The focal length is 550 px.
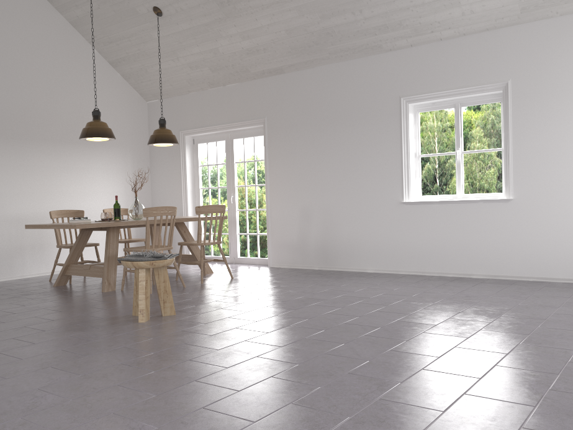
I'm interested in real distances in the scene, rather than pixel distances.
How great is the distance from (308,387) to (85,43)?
721cm

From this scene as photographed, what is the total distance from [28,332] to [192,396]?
6.84 ft

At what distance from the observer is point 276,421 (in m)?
2.25

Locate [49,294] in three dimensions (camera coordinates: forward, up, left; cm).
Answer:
(589, -85, 255)

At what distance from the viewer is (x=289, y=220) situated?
7.52m

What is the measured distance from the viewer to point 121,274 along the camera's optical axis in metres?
7.39

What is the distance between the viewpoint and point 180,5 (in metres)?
6.99

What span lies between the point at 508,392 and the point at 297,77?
5.59 meters

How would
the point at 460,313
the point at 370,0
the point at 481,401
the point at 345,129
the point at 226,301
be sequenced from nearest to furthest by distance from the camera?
the point at 481,401 → the point at 460,313 → the point at 226,301 → the point at 370,0 → the point at 345,129

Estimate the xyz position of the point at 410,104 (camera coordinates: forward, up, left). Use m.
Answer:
(6.52, 1.30, -1.45)

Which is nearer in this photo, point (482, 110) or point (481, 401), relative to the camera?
point (481, 401)

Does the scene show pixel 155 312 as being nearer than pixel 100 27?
Yes

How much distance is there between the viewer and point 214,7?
6836 mm

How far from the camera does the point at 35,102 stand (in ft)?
24.8

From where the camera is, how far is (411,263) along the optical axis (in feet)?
21.3

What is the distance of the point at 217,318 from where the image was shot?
434 cm

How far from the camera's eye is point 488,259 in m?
5.98

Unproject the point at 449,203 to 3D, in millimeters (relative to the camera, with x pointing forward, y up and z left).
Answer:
(6200, 128, -1826)

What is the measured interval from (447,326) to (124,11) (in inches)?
237

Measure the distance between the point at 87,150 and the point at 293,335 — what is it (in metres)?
5.71

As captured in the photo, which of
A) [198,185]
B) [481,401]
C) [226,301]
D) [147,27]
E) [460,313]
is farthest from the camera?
[198,185]

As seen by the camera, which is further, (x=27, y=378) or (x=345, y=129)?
(x=345, y=129)

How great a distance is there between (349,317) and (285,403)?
5.99 feet
